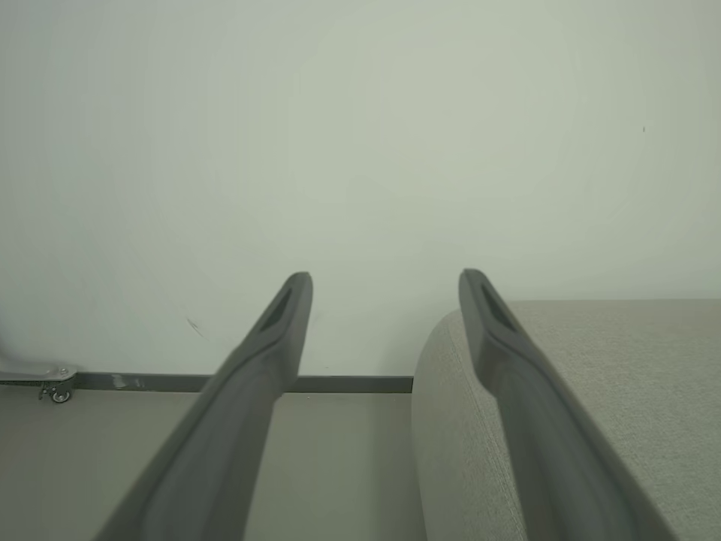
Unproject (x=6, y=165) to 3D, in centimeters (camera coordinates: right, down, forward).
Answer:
(-70.3, -20.8, 73.1)

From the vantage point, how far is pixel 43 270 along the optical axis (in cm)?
80.2

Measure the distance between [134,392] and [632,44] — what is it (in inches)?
48.74

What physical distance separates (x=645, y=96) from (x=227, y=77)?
2.373 ft

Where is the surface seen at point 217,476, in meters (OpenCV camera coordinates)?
(-0.024, 0.035, 0.060)

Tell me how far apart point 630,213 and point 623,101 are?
206mm

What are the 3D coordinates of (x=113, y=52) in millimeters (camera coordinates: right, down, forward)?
(-429, -379, 658)

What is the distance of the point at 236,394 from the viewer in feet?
0.23

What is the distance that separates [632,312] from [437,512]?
15.25 inches

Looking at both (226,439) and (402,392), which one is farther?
(402,392)

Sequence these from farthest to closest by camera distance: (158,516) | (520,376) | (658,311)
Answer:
(658,311) → (520,376) → (158,516)

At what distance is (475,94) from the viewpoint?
651 millimetres

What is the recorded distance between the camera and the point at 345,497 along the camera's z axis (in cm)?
65.0

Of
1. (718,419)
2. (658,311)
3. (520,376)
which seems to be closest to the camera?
(520,376)

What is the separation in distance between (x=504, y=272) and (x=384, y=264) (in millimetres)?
251

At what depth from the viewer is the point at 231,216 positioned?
0.75m

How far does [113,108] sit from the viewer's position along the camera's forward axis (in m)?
0.69

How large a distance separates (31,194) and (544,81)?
99.9 centimetres

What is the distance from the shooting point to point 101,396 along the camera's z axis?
0.87m

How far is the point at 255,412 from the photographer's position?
0.07 m

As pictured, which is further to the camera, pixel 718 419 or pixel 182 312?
pixel 182 312

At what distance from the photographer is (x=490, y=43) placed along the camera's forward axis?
0.62 meters

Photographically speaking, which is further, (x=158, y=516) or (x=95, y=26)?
(x=95, y=26)
